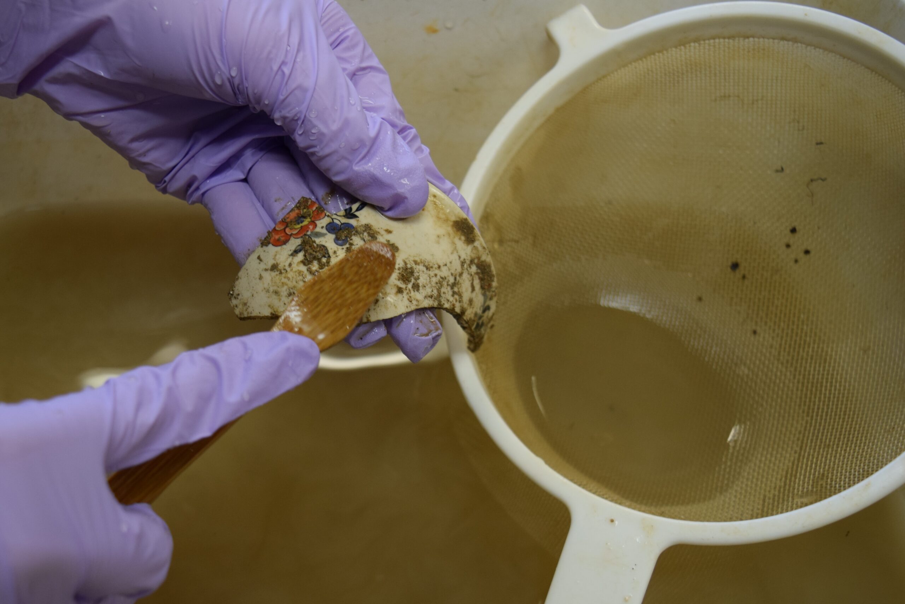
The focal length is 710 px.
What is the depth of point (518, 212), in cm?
32.2
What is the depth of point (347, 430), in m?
0.342
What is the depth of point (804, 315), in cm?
30.3
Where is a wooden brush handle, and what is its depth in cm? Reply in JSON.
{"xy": [302, 317], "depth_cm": 22.6}
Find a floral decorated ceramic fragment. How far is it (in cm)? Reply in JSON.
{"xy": [416, 276], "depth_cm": 24.3}
